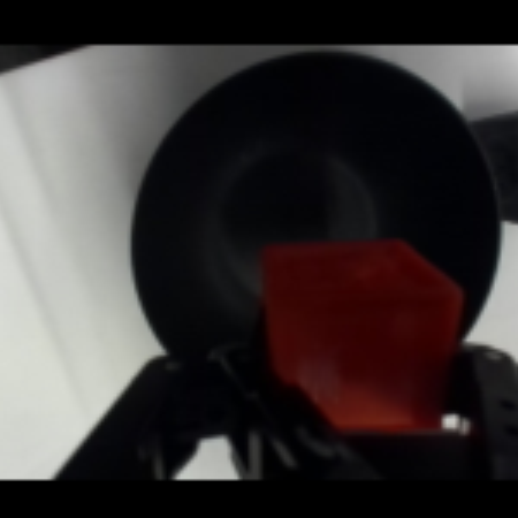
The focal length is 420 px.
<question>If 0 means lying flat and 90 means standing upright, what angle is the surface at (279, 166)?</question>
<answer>Approx. 1 degree</answer>
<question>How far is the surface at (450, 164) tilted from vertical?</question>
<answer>Approx. 20 degrees</answer>
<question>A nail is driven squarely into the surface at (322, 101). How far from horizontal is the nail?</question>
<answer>Approx. 21 degrees</answer>
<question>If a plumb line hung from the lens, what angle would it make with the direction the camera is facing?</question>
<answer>Approx. 12 degrees</answer>
